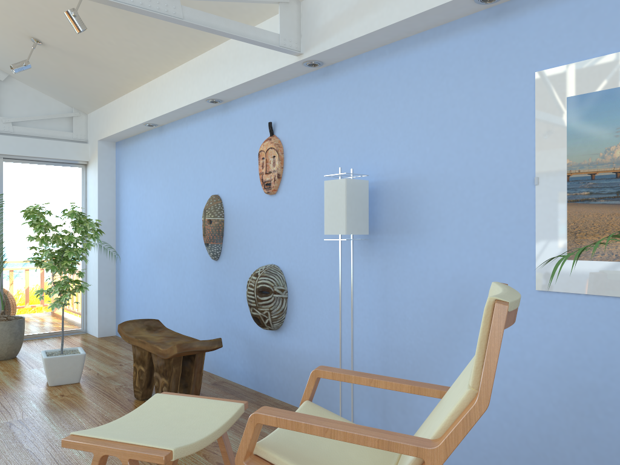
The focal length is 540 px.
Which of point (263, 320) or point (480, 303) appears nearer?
point (480, 303)

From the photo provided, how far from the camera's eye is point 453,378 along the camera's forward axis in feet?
8.65

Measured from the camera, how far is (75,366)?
4.13 m

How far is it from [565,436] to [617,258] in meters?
0.77

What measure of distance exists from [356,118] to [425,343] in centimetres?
133

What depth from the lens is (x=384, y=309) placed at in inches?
117

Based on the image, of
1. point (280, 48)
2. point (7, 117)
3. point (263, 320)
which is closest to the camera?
point (280, 48)

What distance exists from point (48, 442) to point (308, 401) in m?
1.71

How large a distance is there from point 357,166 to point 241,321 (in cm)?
164

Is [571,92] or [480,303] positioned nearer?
[571,92]

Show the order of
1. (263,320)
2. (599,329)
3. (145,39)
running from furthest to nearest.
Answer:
1. (145,39)
2. (263,320)
3. (599,329)

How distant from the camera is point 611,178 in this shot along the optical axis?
6.81 ft

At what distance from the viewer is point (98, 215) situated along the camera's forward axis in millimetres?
5994

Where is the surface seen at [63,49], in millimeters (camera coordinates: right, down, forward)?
(-2191, -1630, 4779)

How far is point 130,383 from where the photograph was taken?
415 centimetres

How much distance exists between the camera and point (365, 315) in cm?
310

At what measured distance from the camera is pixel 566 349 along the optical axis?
2215 millimetres

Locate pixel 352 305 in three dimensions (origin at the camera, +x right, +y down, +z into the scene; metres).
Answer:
(0.24, 0.41, 3.01)

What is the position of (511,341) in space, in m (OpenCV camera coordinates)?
(0.90, 0.49, 2.40)

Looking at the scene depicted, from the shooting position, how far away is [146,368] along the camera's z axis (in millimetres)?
3661

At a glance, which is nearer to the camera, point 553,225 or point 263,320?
point 553,225

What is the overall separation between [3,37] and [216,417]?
4.42 m

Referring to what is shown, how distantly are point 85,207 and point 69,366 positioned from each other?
2.68 metres
